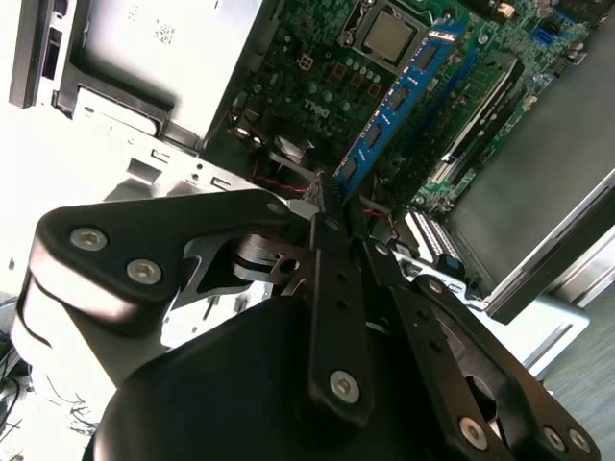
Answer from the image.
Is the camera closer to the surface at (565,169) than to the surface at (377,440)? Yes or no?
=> No
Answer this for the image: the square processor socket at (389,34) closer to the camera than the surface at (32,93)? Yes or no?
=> No
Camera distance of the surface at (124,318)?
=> 7.1cm
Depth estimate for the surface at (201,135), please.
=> 23.0cm
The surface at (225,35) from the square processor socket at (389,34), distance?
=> 17.9cm
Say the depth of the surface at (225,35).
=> 20.3cm
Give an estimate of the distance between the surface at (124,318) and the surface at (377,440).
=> 5.1cm
